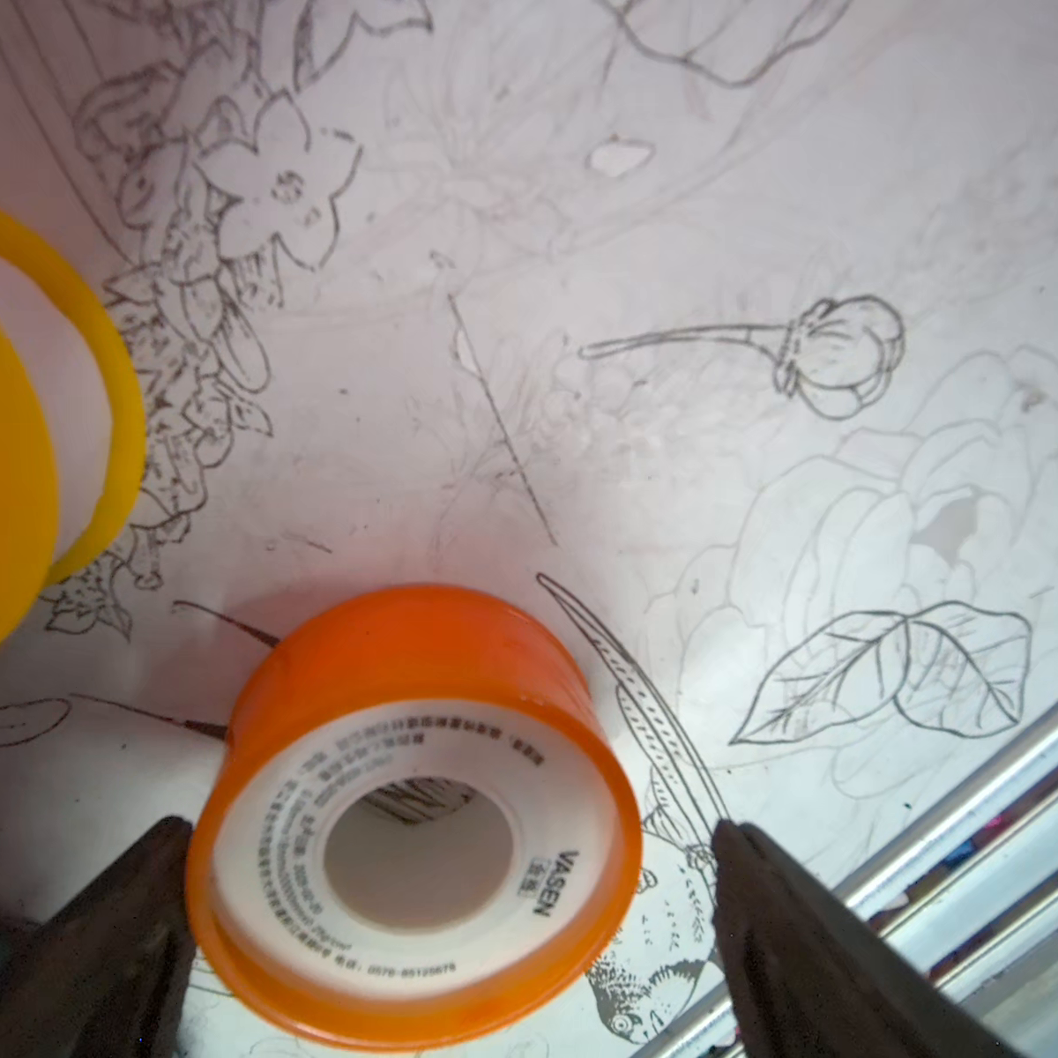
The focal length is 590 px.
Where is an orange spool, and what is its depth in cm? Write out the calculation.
Position in the image: (412, 658)
Endpoints: (189, 917), (603, 737)
Size in the image = √((603 − 189)² + (917 − 737)²) = 451 px
Actual size ≈ 6.4 cm
Distance from the camera = focal length × actual size ÷ size in the image = 590 × 6.4 ÷ 451 = 8.4 cm
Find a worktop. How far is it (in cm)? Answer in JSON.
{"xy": [650, 276], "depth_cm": 9.1}
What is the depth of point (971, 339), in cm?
10.0
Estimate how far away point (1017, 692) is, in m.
0.13
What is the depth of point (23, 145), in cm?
7.8
